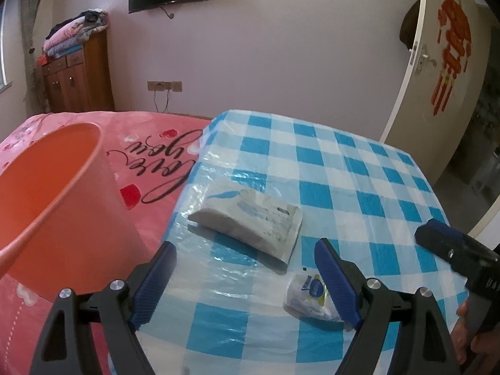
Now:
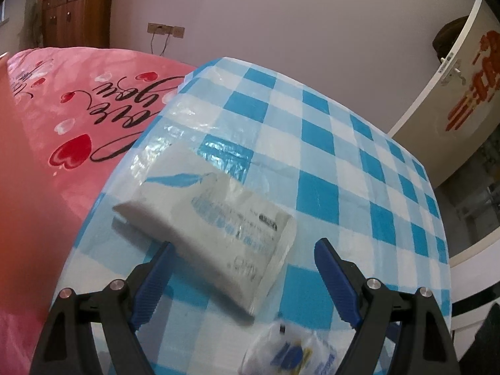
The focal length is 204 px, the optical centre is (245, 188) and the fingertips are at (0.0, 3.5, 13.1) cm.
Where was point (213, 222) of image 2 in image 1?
[251, 214]
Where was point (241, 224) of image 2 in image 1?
[267, 213]
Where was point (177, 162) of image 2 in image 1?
[222, 186]
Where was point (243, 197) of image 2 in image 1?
[265, 200]
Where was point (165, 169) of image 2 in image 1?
[216, 190]
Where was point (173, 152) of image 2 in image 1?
[217, 182]
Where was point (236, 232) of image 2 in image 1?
[265, 217]
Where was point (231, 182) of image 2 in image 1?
[257, 193]
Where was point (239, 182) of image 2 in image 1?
[261, 192]
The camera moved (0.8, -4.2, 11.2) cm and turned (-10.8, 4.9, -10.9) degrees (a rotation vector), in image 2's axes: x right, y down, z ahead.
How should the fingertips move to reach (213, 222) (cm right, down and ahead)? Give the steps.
Same point in image 1: (251, 214)
Lens distortion: small
Without the rotation = (251, 214) rotated by (10.8, -4.9, 10.9) degrees = (232, 175)
Parallax in y = 175 - 222 = -47 px
Pixels from centre = 175 - 188 = -13 px
Depth = (focal length * move down - pixels from centre * move ahead) / parallax = (204 * (-4.2) - (-13) * 11.2) / (-47) = (-856.8 - (-145.6)) / (-47) = -711.2 / (-47) = 15.1 cm
Right of the camera = (x - centre x) * depth / focal length = (213 - 245) * 15.1 / 204 = -2.4 cm
Down from the camera = (y - centre y) * depth / focal length = (222 - 188) * 15.1 / 204 = 2.5 cm
Offset = (right, down, depth) - fingertips = (-2.4, 2.5, 15.1) - (0.0, 3.5, 13.1) = (-2.4, -1.0, 2.0) cm
Between the fingers? no
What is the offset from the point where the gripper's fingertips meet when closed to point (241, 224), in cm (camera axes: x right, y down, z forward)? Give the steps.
Same point in image 1: (267, 213)
Lens distortion: small
Without the rotation = (267, 213) rotated by (10.8, -4.9, 10.9) degrees = (248, 177)
Parallax in y = 177 - 224 = -47 px
Pixels from centre = 177 - 188 = -11 px
Depth = (focal length * move down - pixels from centre * move ahead) / parallax = (204 * (-4.2) - (-11) * 11.2) / (-47) = (-856.8 - (-123.2)) / (-47) = -733.6 / (-47) = 15.6 cm
Right of the camera = (x - centre x) * depth / focal length = (241 - 245) * 15.6 / 204 = -0.3 cm
Down from the camera = (y - centre y) * depth / focal length = (224 - 188) * 15.6 / 204 = 2.8 cm
Offset = (right, down, depth) - fingertips = (-0.3, 2.8, 15.6) - (0.0, 3.5, 13.1) = (-0.3, -0.7, 2.5) cm
Between the fingers? no
